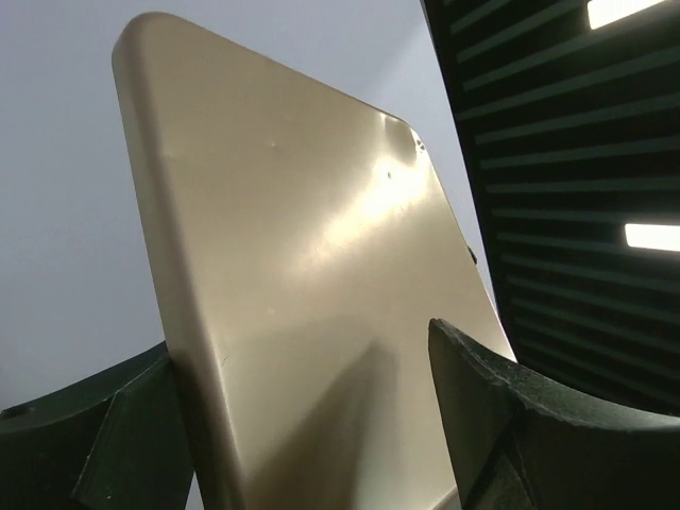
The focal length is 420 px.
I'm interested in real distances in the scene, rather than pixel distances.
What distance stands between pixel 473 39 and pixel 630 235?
4.680ft

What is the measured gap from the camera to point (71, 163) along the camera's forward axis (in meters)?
0.617

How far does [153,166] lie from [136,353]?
67.4 centimetres

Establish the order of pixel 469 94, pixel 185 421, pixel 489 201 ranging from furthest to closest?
1. pixel 489 201
2. pixel 469 94
3. pixel 185 421

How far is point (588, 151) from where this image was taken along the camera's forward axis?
7.135ft

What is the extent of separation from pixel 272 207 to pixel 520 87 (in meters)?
2.608

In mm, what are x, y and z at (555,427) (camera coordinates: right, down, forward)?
(31, 25, 62)

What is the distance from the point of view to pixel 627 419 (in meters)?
0.065

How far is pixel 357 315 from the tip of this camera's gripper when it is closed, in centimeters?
1.3

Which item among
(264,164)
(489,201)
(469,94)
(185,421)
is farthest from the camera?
(489,201)

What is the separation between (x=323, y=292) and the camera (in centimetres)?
13.8

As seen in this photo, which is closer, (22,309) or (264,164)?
(264,164)

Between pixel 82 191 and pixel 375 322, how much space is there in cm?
64.3

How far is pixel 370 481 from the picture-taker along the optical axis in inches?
4.99

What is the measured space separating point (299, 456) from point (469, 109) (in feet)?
9.457

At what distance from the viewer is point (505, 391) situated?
3.28 inches

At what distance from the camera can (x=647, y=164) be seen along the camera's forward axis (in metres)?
1.983

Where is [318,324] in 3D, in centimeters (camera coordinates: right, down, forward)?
(-0.9, 2.1, 13.2)

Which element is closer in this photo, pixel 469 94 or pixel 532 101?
pixel 532 101

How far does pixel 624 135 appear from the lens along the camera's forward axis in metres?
2.010

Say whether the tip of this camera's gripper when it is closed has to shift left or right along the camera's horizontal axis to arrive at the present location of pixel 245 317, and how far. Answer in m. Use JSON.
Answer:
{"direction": "left", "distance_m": 0.019}

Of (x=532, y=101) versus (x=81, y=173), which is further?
(x=532, y=101)

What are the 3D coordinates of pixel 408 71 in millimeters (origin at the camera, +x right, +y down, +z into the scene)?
(119, -360, 796)

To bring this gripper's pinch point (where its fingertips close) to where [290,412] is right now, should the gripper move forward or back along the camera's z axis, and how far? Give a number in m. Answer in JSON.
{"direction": "back", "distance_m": 0.035}

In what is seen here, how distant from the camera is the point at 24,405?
0.249 feet

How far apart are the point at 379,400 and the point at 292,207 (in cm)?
7.2

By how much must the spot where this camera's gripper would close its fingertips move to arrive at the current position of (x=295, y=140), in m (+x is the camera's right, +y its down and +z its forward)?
(-0.011, -0.069, 0.009)
